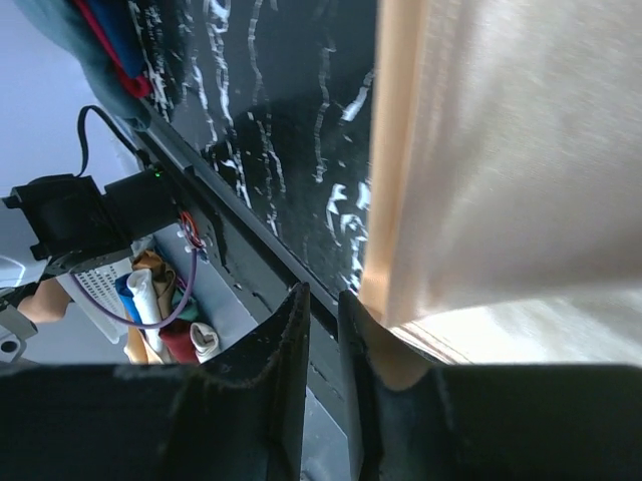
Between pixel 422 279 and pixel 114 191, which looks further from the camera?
pixel 114 191

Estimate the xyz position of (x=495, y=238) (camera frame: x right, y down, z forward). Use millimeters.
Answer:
(53, -2, 123)

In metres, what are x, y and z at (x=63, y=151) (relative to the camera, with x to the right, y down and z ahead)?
(-0.419, -0.149, 0.623)

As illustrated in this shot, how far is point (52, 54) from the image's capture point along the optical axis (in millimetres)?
533

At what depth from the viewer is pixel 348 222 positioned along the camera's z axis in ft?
0.630

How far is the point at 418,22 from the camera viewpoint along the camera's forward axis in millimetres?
109

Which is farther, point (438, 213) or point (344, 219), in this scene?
point (344, 219)

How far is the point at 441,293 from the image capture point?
15.5cm

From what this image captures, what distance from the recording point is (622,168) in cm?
8.5

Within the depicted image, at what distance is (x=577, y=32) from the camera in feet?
0.264

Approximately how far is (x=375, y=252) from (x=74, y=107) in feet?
2.031

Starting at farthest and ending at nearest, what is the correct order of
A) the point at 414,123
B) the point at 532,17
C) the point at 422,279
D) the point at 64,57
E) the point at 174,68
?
the point at 64,57 → the point at 174,68 → the point at 422,279 → the point at 414,123 → the point at 532,17

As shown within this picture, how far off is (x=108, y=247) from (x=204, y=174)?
114 millimetres

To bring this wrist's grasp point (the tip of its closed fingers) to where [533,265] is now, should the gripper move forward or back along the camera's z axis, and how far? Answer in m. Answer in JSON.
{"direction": "back", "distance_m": 0.032}

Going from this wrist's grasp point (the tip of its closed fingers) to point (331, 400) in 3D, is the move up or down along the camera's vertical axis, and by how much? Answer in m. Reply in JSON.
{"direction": "down", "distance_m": 0.111}

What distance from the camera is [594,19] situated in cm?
7.8

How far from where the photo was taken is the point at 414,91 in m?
0.122

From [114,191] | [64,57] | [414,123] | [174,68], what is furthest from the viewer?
[64,57]

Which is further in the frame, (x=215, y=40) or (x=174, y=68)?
(x=174, y=68)

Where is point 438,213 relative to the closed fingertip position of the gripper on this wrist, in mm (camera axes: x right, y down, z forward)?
(41, -30, -14)

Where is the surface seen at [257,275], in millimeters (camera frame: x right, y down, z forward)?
(-59, 26, 341)

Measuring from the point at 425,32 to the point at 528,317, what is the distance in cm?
9.4

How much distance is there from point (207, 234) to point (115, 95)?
146 mm

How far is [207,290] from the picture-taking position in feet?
1.906

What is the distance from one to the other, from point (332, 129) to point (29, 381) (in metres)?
0.150

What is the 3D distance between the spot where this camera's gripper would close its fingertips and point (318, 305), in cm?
12.2

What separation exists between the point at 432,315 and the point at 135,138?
0.413 meters
